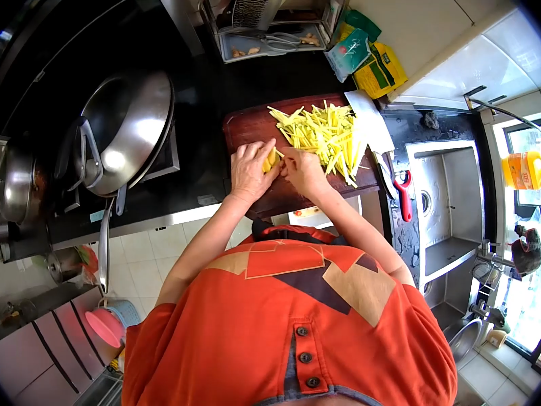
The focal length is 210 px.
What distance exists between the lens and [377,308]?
0.193 metres

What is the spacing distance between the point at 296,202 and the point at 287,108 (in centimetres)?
22.5

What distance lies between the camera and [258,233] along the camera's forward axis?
39.1 cm

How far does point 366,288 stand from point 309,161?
0.777 feet

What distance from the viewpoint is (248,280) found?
9.28 inches

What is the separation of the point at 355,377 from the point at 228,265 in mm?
202

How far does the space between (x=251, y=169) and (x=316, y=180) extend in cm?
13.0

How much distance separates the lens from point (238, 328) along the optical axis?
7.38 inches

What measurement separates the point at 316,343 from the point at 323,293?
0.062 metres

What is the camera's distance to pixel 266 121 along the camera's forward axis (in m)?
0.465

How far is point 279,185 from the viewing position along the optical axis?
0.469m

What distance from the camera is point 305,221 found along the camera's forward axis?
24.57 inches

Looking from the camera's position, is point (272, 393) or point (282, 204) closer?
point (272, 393)

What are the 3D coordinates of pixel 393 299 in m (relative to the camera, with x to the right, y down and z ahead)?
(0.153, 0.118, 0.204)

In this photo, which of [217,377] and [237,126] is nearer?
[217,377]

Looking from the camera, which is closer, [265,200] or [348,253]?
[348,253]

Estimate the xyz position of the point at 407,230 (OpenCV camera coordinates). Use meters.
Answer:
(0.392, 0.073, 0.496)

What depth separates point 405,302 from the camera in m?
0.204

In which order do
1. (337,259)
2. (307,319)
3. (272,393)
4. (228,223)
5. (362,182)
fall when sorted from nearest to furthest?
(272,393)
(307,319)
(337,259)
(228,223)
(362,182)

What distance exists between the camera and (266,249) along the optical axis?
27.4 cm

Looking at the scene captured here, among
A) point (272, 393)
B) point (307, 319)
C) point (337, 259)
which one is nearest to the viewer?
point (272, 393)

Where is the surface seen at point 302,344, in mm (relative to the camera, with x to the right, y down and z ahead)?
(33, 143, 175)

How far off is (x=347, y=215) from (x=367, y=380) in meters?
0.267
